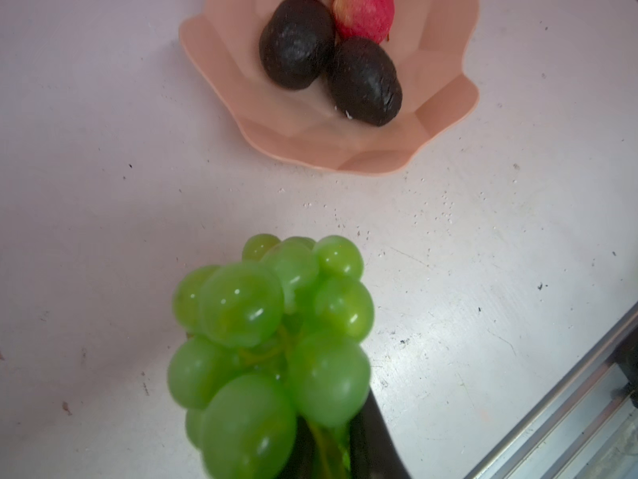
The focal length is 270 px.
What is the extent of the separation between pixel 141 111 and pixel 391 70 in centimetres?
23.4

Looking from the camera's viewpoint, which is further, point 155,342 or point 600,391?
point 600,391

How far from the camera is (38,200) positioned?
23.8 cm

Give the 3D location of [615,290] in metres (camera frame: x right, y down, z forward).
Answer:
(0.321, 0.052, 0.276)

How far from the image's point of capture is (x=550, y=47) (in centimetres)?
31.9

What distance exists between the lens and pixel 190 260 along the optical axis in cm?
24.2

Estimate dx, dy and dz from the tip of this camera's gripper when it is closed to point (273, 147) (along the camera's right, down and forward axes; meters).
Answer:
(-0.036, -0.114, 0.106)

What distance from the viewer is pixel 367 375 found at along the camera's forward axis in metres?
0.07

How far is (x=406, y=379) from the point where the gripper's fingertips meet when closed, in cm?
18.1

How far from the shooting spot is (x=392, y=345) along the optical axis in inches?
9.69

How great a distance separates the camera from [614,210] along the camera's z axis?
291 mm

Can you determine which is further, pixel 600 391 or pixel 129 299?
pixel 600 391

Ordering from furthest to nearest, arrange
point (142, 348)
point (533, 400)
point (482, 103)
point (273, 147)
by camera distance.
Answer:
point (482, 103) → point (533, 400) → point (142, 348) → point (273, 147)

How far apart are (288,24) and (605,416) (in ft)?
1.47

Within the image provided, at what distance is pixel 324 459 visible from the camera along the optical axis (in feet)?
0.23

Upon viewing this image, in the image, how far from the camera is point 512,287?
26.5cm

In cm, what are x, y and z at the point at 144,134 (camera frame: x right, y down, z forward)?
(-16.1, -9.2, 25.5)

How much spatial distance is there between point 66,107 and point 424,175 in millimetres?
345

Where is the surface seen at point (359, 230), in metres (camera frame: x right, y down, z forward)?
(0.040, -0.008, 0.260)

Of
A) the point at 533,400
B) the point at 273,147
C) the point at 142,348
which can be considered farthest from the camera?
the point at 533,400

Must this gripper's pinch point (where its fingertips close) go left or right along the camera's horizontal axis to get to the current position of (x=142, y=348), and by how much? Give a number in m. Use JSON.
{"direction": "left", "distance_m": 0.147}

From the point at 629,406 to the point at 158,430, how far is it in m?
0.44

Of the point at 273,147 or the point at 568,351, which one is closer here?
the point at 273,147

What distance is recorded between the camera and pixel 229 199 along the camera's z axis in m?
0.25

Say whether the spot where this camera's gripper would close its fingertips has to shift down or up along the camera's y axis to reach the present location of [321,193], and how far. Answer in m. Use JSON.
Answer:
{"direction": "up", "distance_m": 0.092}

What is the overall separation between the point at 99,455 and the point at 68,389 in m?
0.05

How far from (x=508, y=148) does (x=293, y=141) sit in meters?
0.24
